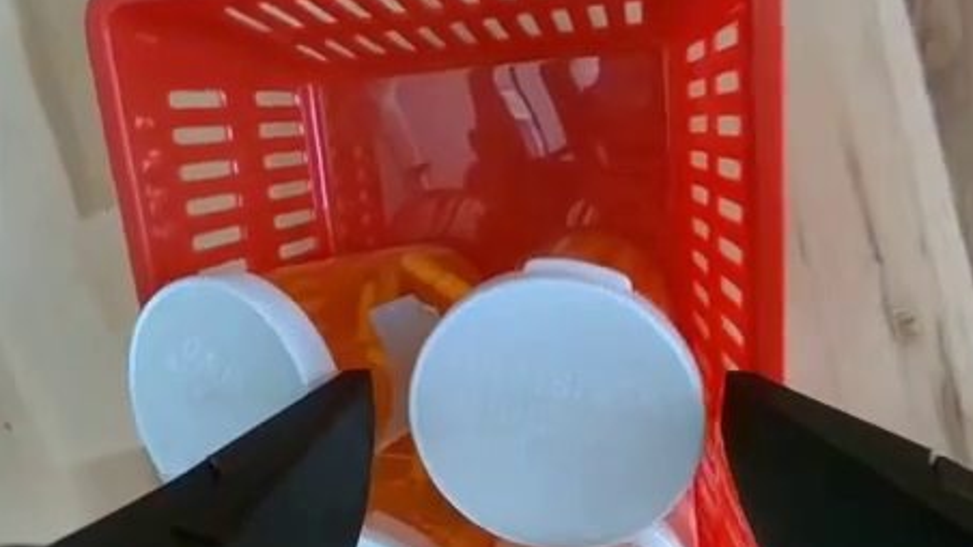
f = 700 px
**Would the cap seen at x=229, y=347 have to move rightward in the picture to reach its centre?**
Yes

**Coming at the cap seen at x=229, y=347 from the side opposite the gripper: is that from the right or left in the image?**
Left

